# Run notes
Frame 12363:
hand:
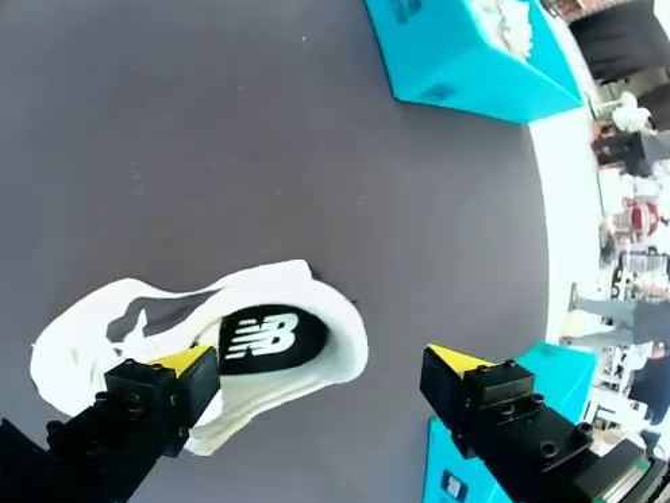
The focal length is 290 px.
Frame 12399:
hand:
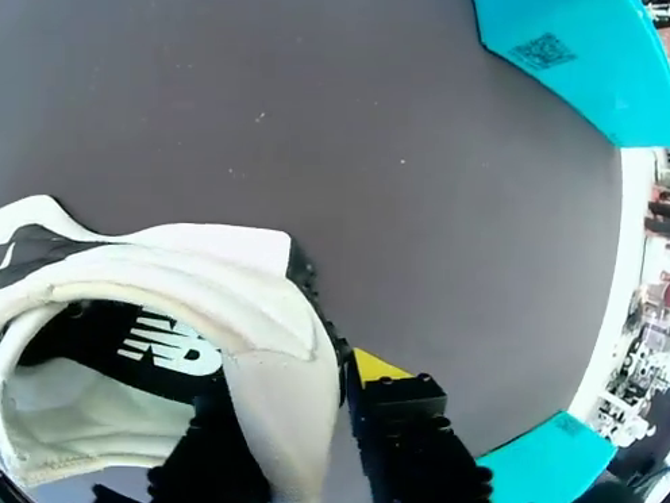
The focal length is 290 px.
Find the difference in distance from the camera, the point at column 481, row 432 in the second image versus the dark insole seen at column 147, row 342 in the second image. 5.0 inches.
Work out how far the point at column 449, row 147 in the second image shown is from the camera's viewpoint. 6.6 inches.
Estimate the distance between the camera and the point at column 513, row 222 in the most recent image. 7.5 inches.
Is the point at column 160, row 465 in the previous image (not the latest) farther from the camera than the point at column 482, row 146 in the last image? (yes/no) Yes.
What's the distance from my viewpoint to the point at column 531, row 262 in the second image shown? 8.0 inches.
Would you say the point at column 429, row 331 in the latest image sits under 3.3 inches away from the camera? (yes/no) No.
